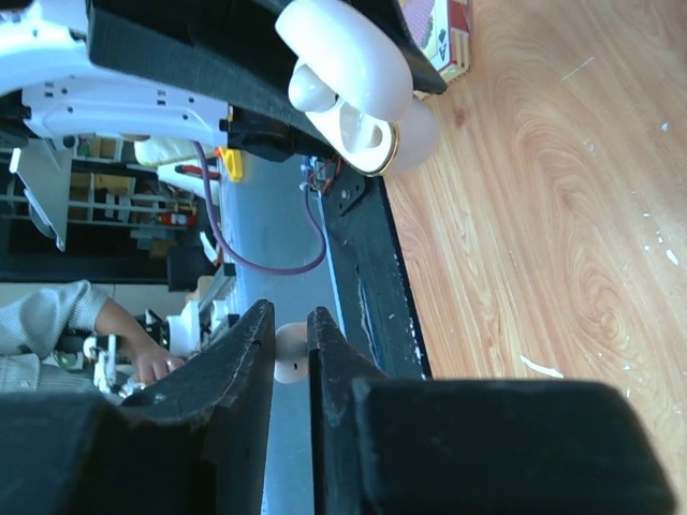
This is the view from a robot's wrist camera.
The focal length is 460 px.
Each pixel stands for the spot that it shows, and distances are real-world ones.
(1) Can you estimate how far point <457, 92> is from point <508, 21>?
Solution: 6.4 centimeters
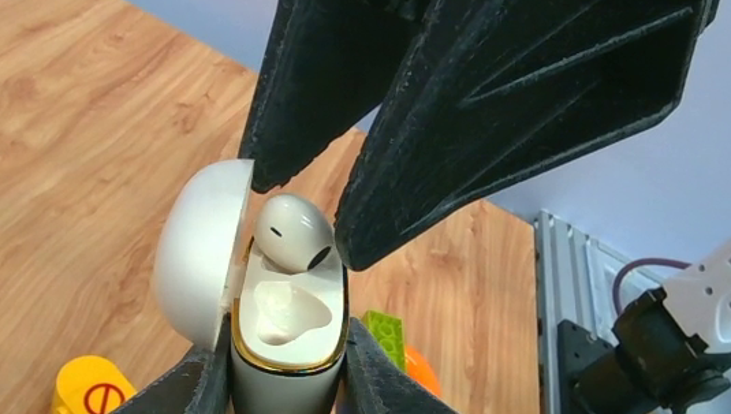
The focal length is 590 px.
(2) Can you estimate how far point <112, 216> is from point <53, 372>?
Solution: 15.3 centimeters
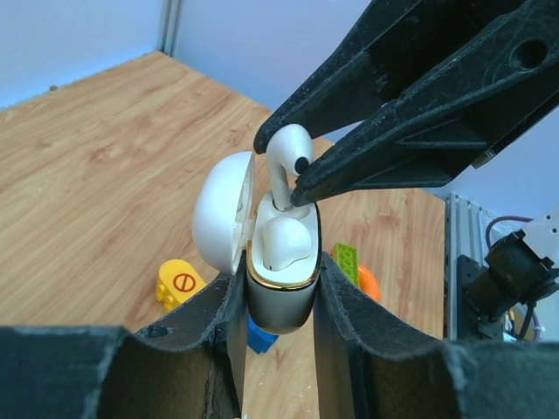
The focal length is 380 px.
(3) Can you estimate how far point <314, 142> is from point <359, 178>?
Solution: 66.5 centimeters
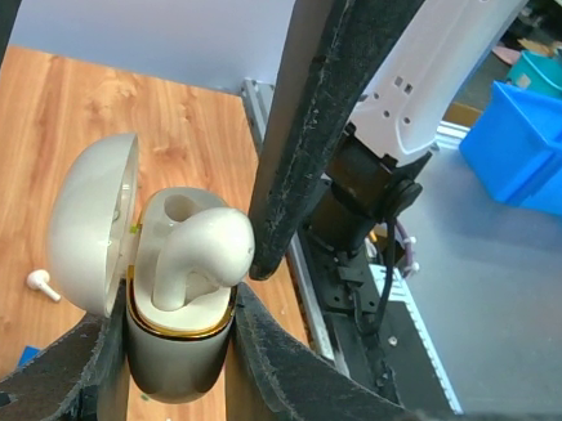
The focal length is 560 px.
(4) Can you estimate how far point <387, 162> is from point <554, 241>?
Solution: 44.3 centimeters
